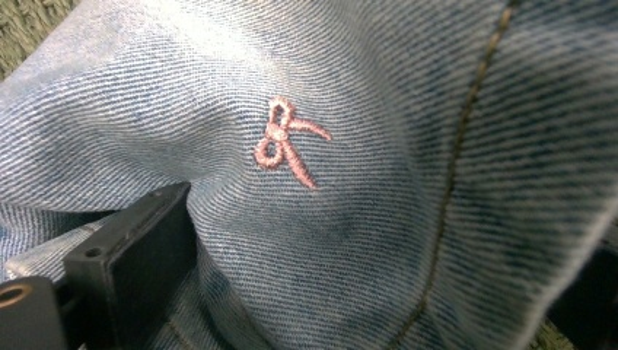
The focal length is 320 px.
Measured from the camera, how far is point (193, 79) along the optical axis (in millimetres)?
72

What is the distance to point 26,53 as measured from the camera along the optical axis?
161 mm

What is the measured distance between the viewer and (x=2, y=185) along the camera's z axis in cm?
7.1

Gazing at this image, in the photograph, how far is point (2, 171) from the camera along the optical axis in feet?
0.231

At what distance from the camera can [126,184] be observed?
81 mm

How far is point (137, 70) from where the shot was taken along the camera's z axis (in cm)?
7.1

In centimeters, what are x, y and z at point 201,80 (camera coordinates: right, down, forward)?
(-2.4, -2.1, 7.2)

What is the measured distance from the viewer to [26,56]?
161 millimetres

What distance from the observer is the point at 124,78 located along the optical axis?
0.233 ft

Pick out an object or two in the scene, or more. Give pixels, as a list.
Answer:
- pink stitched bow (286, 143)

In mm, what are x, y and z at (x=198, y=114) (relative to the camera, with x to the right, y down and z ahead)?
(-25, -14, 71)
